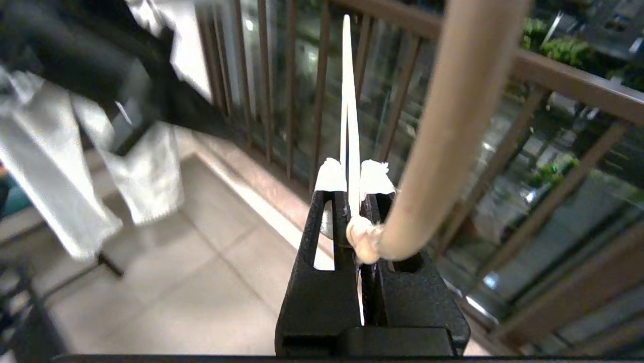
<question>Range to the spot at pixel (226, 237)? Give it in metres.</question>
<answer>1.49 meters</answer>
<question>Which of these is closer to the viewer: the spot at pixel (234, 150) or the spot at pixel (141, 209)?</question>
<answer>the spot at pixel (141, 209)</answer>
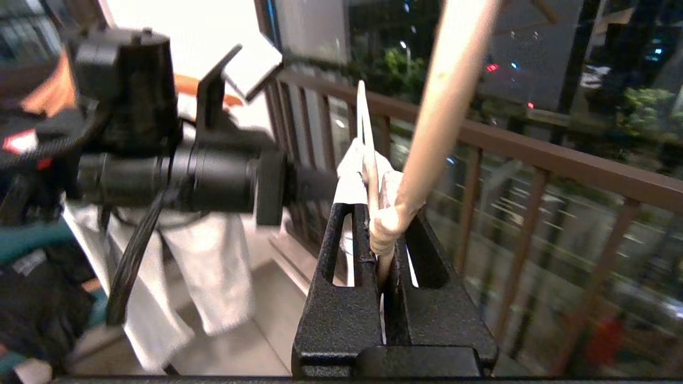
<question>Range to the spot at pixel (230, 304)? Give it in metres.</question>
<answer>1.15 meters</answer>
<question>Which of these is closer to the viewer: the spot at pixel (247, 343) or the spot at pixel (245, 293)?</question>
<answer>the spot at pixel (245, 293)</answer>
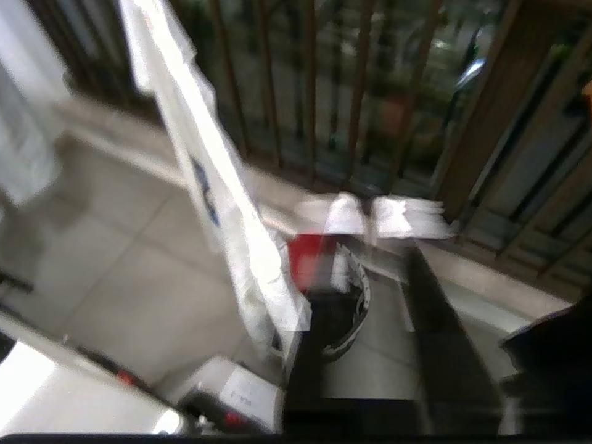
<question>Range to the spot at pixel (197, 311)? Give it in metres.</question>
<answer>1.48 meters</answer>
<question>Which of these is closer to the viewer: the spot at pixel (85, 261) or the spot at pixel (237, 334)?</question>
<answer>the spot at pixel (237, 334)</answer>
